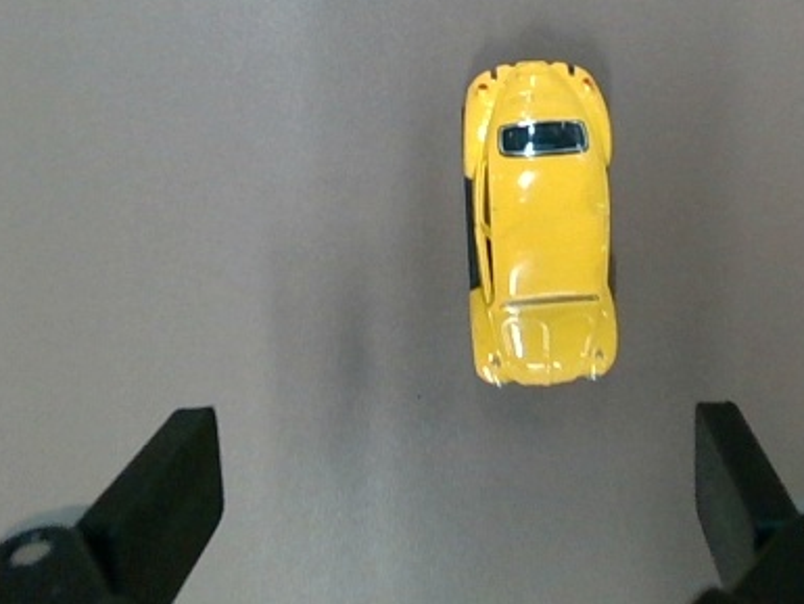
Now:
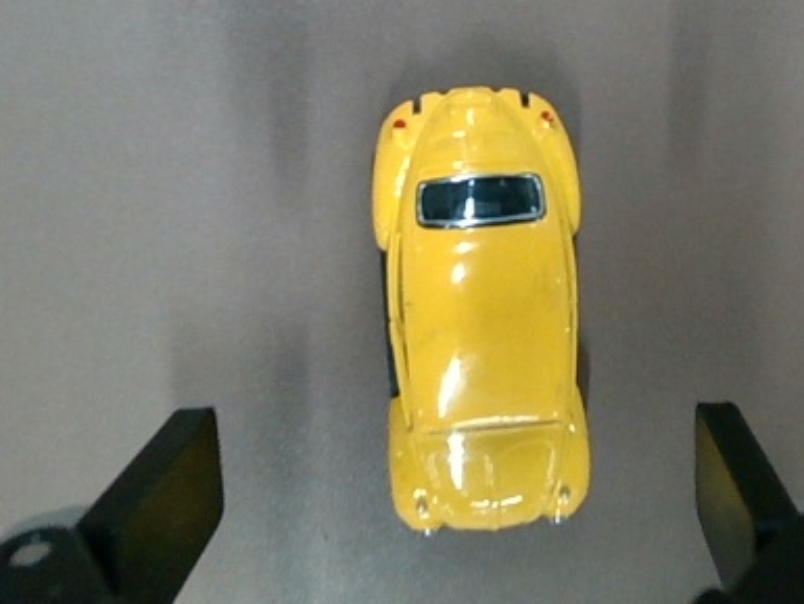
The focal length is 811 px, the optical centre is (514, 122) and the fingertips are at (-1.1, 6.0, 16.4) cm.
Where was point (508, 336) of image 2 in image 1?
[561, 234]
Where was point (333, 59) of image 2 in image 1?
[428, 38]
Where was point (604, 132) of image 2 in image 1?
[627, 95]
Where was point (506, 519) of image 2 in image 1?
[556, 377]
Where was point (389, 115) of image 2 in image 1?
[474, 81]
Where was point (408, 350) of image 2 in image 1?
[491, 242]
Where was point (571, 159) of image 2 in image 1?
[605, 113]
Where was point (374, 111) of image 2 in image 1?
[462, 76]
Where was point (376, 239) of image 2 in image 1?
[465, 170]
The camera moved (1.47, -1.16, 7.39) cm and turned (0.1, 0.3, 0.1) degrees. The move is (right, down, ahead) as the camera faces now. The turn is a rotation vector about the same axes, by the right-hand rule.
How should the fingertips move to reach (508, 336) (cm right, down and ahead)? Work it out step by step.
Match in image 1: (561, 234)
Lens distortion: small
Without the rotation = (561, 234) rotated by (-0.1, -0.3, -0.1) degrees = (557, 235)
Disparity in y = 235 − 336 = -101 px
Pixels from centre = 235 − 122 = 113 px
Depth = (focal length × move down − pixels from centre × move ahead) ÷ disparity = (811 × (-1.16) − 113 × 7.39) ÷ (-101) = (-940.76 − 835.07) ÷ (-101) = -1775.83 ÷ (-101) = 17.6 cm
Right of the camera = (x − centre x) × depth ÷ focal length = (508 − 514) × 17.6 ÷ 811 = -0.1 cm
Down from the camera = (y − centre y) × depth ÷ focal length = (336 − 122) × 17.6 ÷ 811 = 4.6 cm
From the fingertips = (right, down, depth) − fingertips = (-0.1, 4.6, 17.6) − (-1.1, 6.0, 16.4) = (1.0, -1.4, 1.2) cm
Between the fingers? maybe
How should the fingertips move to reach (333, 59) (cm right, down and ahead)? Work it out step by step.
Match in image 1: (428, 38)
Lens distortion: small
Without the rotation = (428, 38) rotated by (-0.1, -0.3, -0.1) degrees = (424, 40)
Disparity in x = 424 − 333 = 91 px
Pixels from centre = 424 − 514 = -90 px
Depth = (focal length × move right − pixels from centre × move ahead) ÷ disparity = (811 × 1.47 − (-90) × 7.39) ÷ 91 = (1192.17 − (-665.1)) ÷ 91 = 1857.27 ÷ 91 = 20.4 cm
Right of the camera = (x − centre x) × depth ÷ focal length = (333 − 514) × 20.4 ÷ 811 = -4.6 cm
Down from the camera = (y − centre y) × depth ÷ focal length = (59 − 122) × 20.4 ÷ 811 = -1.6 cm
From the fingertips = (right, down, depth) − fingertips = (-4.6, -1.6, 20.4) − (-1.1, 6.0, 16.4) = (-3.5, -7.6, 4.0) cm
Between the fingers? no
